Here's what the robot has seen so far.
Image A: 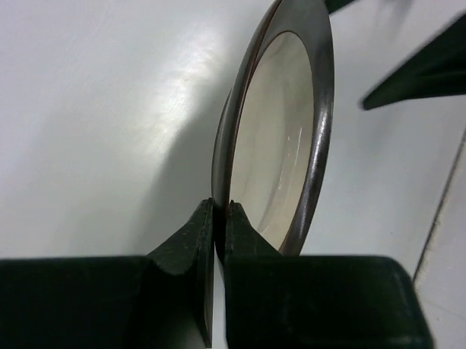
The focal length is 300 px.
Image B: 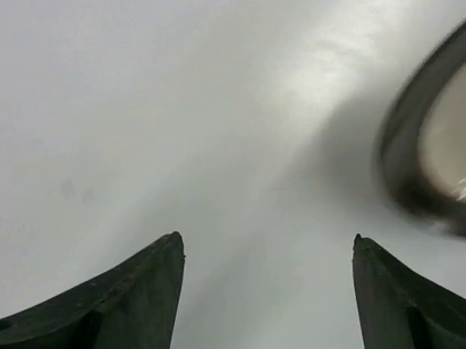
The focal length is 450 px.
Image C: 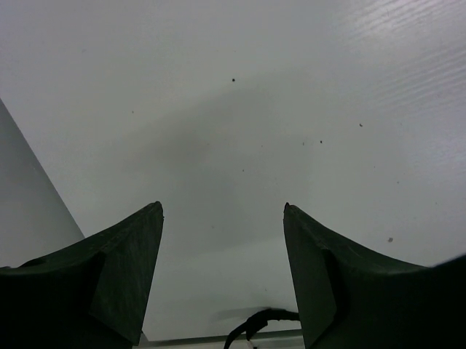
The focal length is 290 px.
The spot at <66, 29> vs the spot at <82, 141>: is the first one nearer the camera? yes
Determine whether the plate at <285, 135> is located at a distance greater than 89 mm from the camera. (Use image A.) yes
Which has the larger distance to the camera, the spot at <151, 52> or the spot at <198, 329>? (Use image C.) the spot at <198, 329>
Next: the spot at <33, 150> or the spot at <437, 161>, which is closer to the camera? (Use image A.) the spot at <33, 150>
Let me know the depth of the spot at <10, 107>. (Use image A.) 265 mm
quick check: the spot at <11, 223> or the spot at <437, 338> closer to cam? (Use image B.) the spot at <437, 338>
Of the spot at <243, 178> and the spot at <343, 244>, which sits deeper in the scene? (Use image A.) the spot at <343, 244>
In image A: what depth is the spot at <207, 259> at 85 mm
